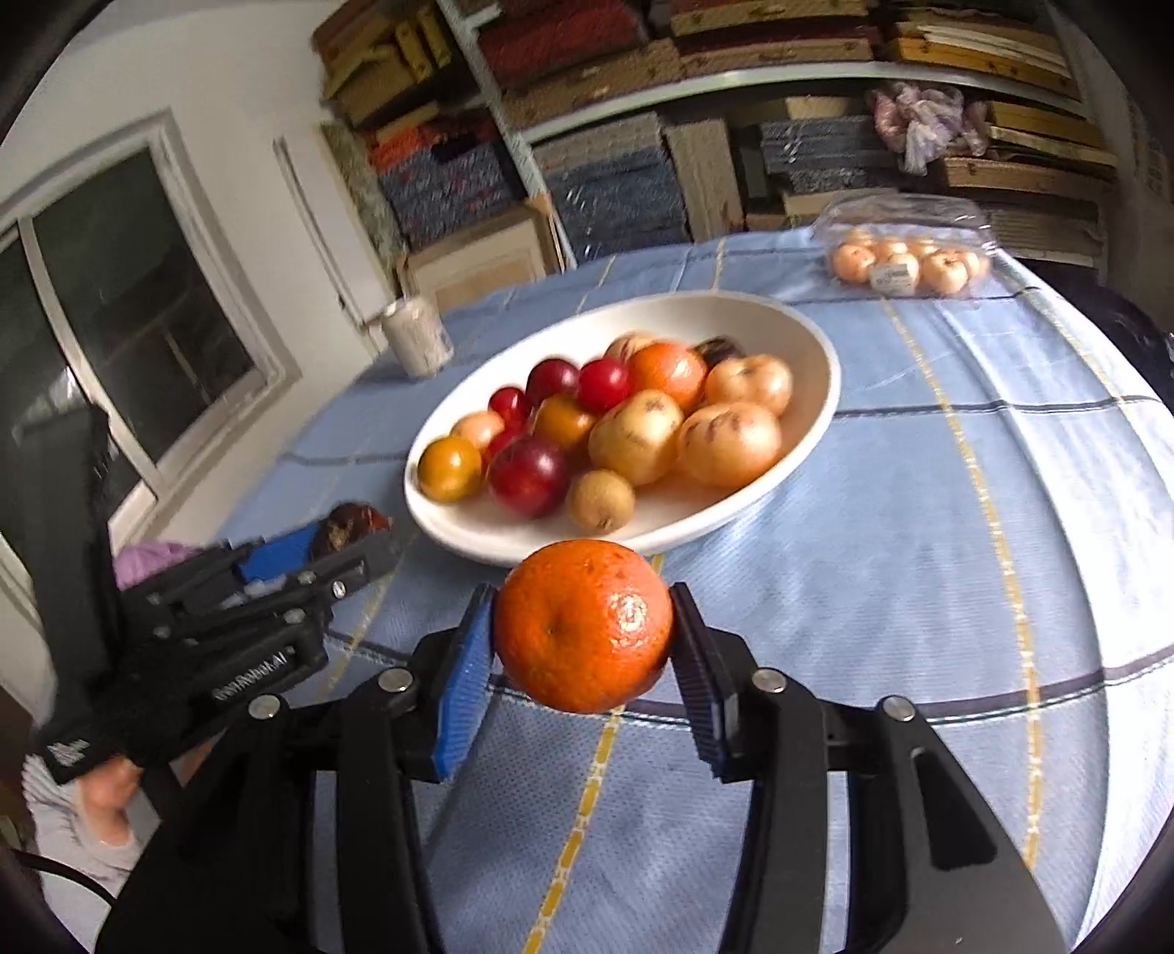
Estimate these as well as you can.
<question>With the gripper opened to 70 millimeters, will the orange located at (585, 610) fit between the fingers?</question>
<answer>Yes.</answer>
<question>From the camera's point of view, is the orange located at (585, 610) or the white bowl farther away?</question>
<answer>The white bowl.</answer>
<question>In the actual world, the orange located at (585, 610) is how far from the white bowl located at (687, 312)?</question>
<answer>~279 millimeters.</answer>
